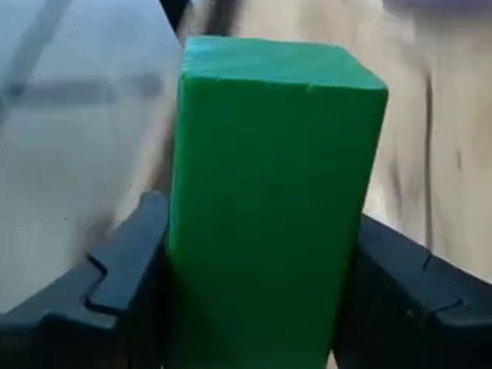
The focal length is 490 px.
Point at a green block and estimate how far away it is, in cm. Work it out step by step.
Location: (272, 213)
Edge pixels: (169, 210), (356, 226)
Size in pixels = sqrt((356 - 169)^2 + (226 - 210)^2) = 188 px
Real size ≈ 2.9 cm
Depth = focal length * real size / size in pixels = 490 * 2.9 / 188 = 7.6 cm
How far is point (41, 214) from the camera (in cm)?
161.2
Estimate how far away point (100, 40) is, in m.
2.11
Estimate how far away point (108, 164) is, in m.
1.64
